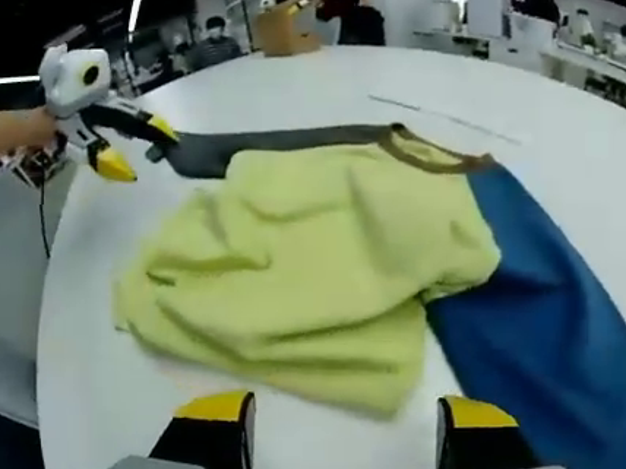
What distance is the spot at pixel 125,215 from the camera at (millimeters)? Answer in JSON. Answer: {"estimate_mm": 337}
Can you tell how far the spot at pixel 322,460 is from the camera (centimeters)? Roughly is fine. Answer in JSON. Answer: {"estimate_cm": 12}
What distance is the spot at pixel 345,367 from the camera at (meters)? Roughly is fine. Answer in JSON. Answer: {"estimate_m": 0.15}
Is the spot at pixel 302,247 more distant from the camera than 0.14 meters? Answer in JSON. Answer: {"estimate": true}
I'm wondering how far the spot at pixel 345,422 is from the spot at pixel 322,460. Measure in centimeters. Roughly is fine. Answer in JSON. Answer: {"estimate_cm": 2}
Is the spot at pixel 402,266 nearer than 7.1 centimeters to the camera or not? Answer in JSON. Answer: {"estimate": false}
